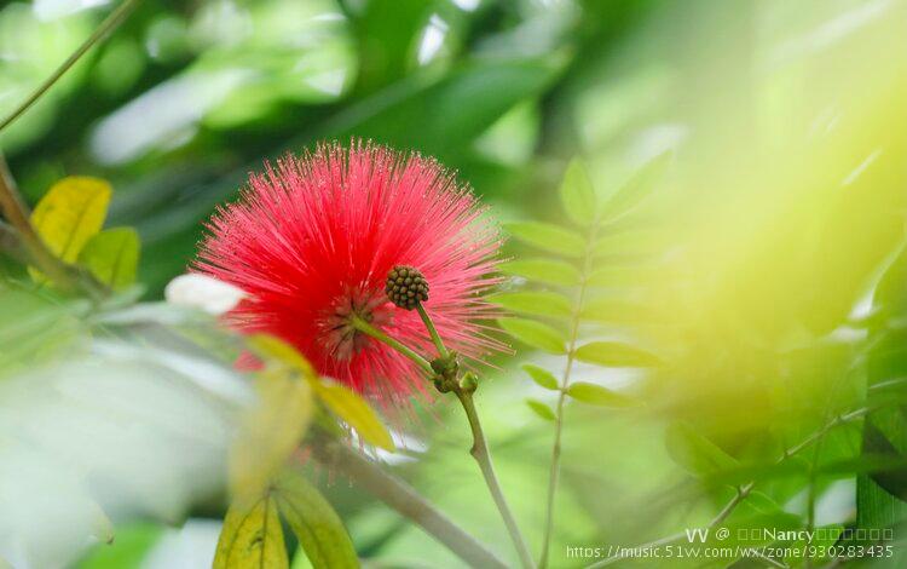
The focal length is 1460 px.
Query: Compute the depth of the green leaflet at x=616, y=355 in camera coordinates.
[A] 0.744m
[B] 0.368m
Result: B
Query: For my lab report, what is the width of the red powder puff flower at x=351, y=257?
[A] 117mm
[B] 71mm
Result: B
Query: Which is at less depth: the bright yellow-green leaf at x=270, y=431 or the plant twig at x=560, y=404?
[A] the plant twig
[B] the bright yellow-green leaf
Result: B
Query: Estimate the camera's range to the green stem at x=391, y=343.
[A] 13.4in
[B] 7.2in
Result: A
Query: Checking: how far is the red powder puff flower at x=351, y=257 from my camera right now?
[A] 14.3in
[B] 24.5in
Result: A
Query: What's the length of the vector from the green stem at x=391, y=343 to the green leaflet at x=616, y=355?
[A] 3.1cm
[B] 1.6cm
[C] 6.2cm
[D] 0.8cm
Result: C
